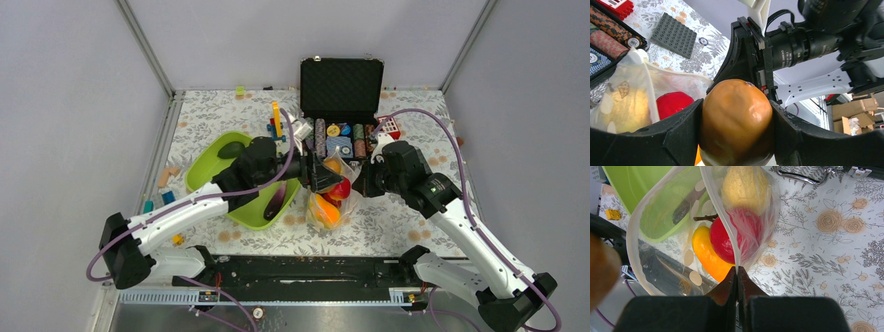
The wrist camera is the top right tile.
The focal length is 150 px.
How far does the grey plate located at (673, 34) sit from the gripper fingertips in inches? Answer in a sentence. The distance from the fingertips to the grey plate located at (673, 34) is 17.3 inches.
